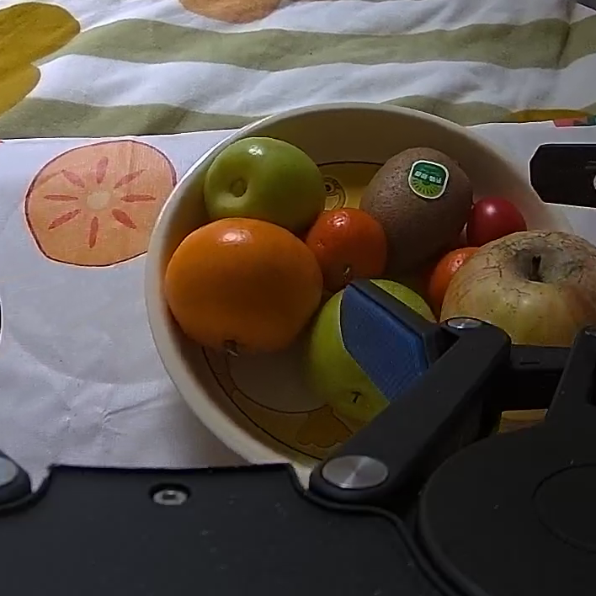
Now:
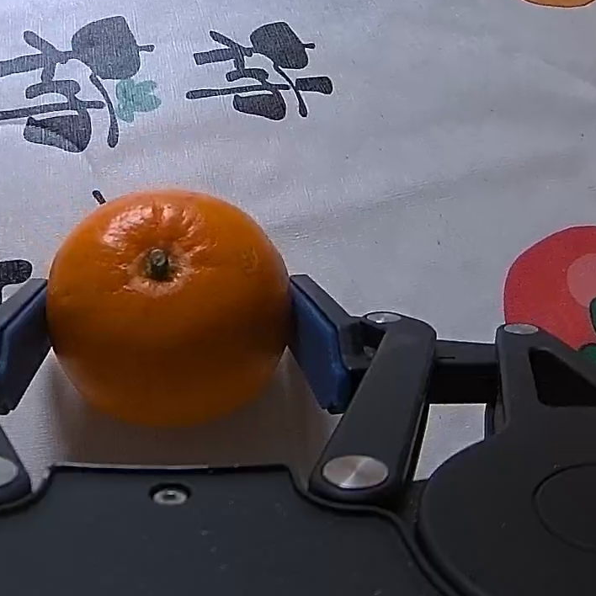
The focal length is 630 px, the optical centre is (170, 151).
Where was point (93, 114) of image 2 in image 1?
out of view
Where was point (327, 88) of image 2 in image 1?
out of view
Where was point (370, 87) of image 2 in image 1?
out of view
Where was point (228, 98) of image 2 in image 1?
out of view
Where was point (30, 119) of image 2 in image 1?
out of view
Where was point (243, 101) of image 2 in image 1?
out of view
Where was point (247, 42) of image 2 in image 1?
out of view
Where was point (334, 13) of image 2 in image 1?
out of view
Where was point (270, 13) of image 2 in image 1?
out of view
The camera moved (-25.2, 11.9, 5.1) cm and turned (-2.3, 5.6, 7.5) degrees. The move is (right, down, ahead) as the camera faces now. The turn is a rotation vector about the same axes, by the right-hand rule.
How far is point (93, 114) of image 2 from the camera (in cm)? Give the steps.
Same point in image 1: out of view, so can't triangulate
Estimated depth ≈ 22.2 cm
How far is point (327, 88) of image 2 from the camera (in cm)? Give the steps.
Same point in image 1: out of view, so can't triangulate
Estimated depth ≈ 22.2 cm
